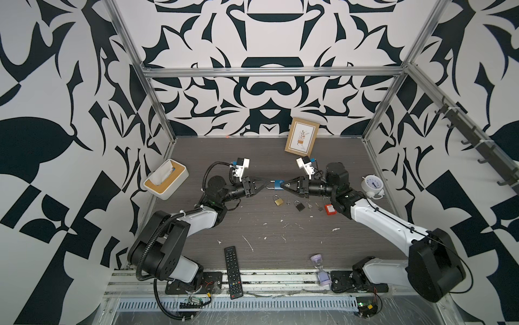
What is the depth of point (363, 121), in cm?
120.6
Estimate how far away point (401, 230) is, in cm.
48.1
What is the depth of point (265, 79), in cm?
100.4
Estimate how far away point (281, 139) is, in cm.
126.7
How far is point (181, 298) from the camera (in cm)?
72.5
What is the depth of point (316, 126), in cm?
107.7
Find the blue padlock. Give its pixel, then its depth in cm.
(279, 184), 74.8 cm
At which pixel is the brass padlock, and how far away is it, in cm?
(279, 201), 97.5 cm
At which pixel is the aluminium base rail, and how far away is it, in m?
(278, 282), 0.770 m
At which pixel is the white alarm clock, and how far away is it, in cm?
(373, 185), 100.1 cm
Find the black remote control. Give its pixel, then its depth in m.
(234, 280), 0.748 m
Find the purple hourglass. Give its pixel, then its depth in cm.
(323, 275), 75.6 cm
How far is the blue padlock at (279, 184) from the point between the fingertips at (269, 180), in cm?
3.9
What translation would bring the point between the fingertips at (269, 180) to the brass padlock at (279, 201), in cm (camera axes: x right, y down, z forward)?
5.6, 12.3, 21.3
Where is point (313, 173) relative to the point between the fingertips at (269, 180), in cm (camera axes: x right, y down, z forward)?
15.7, -2.9, -2.3
